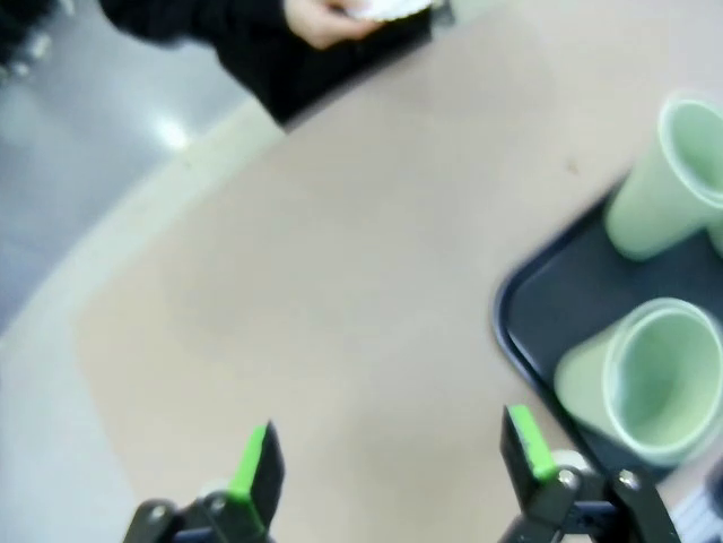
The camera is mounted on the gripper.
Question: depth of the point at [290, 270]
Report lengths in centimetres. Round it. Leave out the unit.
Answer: 41

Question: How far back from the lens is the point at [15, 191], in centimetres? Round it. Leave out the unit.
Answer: 174

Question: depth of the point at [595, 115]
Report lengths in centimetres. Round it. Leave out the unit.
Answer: 38

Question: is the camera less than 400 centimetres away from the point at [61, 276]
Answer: Yes.

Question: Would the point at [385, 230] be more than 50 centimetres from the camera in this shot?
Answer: No.

